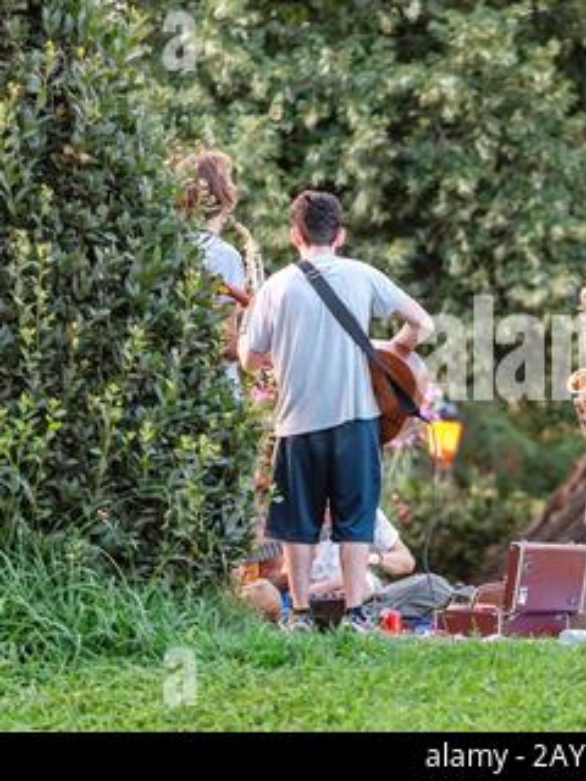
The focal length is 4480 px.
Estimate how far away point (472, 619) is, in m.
16.828
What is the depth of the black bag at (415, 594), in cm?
1871.9
